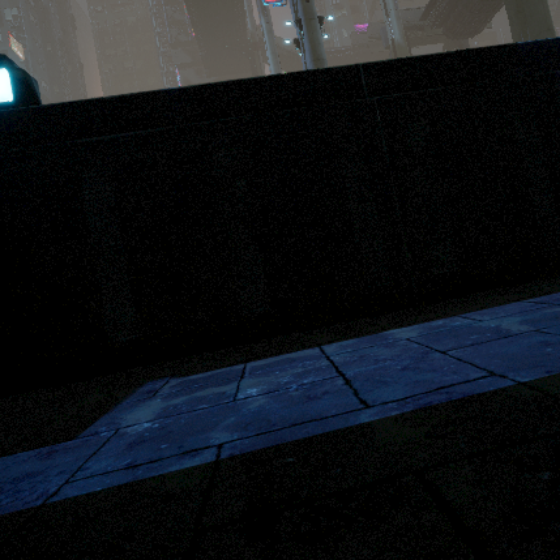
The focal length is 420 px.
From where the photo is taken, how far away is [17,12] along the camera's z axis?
182 feet

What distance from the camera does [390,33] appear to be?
33.3 m

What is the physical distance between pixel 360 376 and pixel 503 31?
7600cm

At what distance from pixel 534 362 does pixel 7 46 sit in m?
71.2

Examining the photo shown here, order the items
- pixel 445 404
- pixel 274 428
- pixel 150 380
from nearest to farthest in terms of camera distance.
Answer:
pixel 445 404, pixel 274 428, pixel 150 380

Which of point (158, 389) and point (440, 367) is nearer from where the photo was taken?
point (440, 367)

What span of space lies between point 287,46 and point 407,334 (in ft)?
183

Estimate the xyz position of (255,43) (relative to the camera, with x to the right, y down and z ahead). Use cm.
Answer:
(-268, -2743, 4739)

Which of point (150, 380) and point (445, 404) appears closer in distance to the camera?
point (445, 404)

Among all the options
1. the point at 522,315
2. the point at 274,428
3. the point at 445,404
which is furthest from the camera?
the point at 522,315

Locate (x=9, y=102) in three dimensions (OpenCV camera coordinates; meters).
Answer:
(-1.92, -1.28, 3.16)

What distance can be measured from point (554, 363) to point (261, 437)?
2.96 feet

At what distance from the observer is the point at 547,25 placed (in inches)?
654

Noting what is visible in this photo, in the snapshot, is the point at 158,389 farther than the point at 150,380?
No

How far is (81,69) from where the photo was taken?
66839mm

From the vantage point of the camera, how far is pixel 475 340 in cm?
173

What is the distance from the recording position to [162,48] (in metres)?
62.7

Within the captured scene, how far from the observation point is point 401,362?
1.65m

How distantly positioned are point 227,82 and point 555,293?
2.75m

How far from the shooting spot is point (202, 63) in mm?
52475

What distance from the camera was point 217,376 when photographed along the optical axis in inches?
86.1

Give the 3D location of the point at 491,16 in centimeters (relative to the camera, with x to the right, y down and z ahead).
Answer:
(1520, -1882, 2728)

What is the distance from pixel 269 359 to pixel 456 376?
119cm
